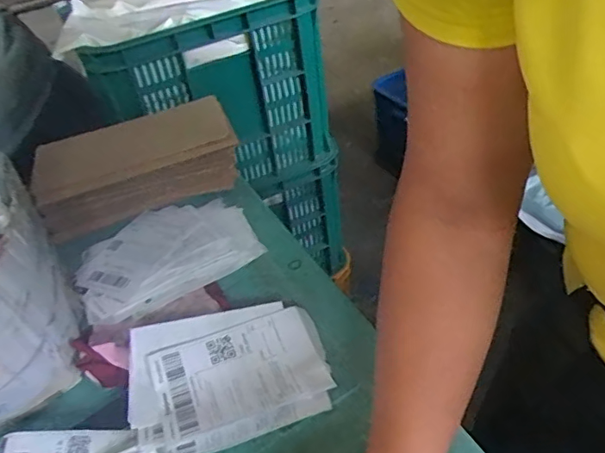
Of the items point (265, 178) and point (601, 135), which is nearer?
point (601, 135)

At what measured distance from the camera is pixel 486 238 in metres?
0.332

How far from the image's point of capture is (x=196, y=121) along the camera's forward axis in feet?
2.466

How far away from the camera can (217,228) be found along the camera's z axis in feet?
2.101

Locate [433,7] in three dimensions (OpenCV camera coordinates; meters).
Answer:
(0.057, -0.096, 0.225)

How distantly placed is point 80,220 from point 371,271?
1.048 metres

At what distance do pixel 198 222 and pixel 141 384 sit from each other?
0.749 feet

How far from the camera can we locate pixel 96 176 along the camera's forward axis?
0.637 m

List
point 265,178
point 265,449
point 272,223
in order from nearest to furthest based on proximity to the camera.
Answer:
point 265,449
point 272,223
point 265,178

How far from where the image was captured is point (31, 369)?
1.522 ft

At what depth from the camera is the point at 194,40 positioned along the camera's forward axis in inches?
28.55

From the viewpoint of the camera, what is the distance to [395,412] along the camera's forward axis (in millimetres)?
336

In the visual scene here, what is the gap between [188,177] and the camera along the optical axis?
68.2cm

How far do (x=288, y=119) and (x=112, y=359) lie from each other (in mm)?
508

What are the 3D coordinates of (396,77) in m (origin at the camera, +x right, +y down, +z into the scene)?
(0.347, -0.549, 1.897)

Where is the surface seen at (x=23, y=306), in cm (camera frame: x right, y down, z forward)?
(-24.5, 7.0, 45.4)

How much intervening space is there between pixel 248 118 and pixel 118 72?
21.1 cm

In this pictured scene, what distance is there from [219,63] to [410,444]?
1.931 ft

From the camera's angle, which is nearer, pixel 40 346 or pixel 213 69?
pixel 40 346

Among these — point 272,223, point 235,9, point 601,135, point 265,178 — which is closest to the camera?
point 601,135

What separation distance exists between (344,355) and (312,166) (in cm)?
51.3

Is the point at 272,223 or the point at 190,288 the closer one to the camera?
the point at 190,288

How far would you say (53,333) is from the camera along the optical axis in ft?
1.610
